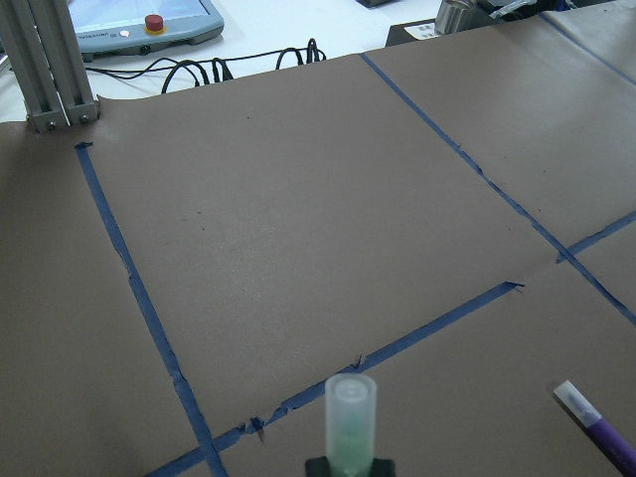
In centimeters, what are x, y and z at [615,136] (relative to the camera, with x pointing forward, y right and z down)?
(63.4, 40.9, -14.4)

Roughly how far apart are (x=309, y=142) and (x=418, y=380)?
0.29 meters

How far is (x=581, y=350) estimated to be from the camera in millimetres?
414

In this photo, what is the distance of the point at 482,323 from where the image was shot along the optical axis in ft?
1.37

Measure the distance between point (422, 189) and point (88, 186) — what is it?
0.35m

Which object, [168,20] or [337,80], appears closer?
[337,80]

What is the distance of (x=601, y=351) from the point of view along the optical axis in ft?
1.37

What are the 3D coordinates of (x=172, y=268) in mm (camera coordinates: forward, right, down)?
(410, -129, 25)

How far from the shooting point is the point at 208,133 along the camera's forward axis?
0.53m

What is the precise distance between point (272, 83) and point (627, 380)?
0.50 metres

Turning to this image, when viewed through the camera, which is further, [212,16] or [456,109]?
[212,16]

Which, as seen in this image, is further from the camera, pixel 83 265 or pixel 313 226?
pixel 313 226

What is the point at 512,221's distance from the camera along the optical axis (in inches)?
19.86

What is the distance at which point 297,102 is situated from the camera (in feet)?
1.91

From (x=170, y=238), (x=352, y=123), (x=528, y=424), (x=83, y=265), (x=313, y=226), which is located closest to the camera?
(x=528, y=424)

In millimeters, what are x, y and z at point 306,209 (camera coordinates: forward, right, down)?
(475, -12, -33)

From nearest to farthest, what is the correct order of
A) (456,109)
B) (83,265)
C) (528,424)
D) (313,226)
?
(528,424) < (83,265) < (313,226) < (456,109)

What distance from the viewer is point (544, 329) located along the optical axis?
42.3cm

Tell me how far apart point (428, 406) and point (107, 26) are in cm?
76.4

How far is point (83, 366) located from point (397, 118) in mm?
447

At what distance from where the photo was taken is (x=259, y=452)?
32.7 centimetres

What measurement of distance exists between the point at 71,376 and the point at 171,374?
0.236 feet

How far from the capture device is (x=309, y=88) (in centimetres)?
60.5
